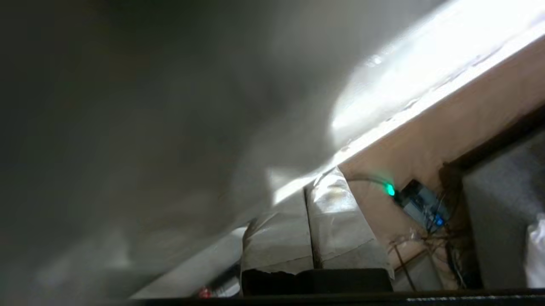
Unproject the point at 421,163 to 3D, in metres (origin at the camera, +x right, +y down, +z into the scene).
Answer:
(0.466, 0.033, 0.861)

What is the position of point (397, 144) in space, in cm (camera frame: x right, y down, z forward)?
(37.6, -2.5, 83.0)

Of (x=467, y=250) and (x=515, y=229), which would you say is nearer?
(x=515, y=229)

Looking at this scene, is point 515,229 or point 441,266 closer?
point 515,229

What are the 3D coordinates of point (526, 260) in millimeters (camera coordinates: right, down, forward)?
(617, 262, 662)

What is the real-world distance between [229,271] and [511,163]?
78.6 cm

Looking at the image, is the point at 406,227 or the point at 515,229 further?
the point at 406,227

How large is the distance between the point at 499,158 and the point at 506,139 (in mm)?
187

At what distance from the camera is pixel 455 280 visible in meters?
1.05

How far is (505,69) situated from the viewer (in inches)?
32.19

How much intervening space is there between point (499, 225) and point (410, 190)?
23.2cm

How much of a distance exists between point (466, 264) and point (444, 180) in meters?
0.40

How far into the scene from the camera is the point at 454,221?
938mm

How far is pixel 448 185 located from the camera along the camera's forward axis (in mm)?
900

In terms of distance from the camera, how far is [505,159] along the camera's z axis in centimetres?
75.5

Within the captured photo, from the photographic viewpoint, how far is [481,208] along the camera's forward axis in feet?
2.53

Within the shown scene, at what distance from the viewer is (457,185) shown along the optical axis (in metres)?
0.89

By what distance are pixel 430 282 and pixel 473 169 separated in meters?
0.50

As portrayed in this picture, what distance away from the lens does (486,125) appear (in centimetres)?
86.1

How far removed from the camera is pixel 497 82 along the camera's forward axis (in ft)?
2.71

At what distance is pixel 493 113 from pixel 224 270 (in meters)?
0.92
